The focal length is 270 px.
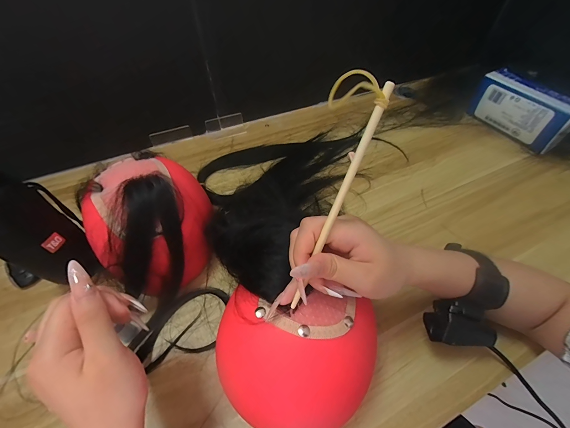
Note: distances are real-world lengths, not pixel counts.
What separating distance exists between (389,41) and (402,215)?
53.0 centimetres

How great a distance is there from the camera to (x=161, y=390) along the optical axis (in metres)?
0.30

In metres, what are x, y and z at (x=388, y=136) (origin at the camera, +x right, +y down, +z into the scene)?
(0.226, -0.169, 0.586)

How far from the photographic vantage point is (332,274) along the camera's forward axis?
204 millimetres

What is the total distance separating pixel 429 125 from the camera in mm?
606

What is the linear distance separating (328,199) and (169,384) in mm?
340

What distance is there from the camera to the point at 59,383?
0.559ft

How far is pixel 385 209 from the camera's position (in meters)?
0.46

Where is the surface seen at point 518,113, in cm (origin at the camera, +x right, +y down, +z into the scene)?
(45.6, -19.7, 52.7)

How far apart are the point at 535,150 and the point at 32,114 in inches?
37.91

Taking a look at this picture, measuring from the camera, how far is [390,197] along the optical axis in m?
0.47

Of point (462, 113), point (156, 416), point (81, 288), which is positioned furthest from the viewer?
point (462, 113)

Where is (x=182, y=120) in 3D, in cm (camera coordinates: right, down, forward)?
(-21.9, -20.0, 57.4)

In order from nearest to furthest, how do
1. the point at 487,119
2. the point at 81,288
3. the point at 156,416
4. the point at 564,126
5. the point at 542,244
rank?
the point at 81,288 < the point at 156,416 < the point at 542,244 < the point at 564,126 < the point at 487,119

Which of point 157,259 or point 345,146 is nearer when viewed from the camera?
point 157,259

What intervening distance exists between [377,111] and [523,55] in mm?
541

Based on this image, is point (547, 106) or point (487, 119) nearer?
point (547, 106)

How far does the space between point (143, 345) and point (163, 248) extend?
11.9 centimetres

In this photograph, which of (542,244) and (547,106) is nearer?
(542,244)

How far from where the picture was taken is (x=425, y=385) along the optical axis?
0.29 m

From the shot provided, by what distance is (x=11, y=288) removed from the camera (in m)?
0.37

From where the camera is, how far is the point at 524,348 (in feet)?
1.05

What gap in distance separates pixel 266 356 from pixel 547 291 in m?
0.31
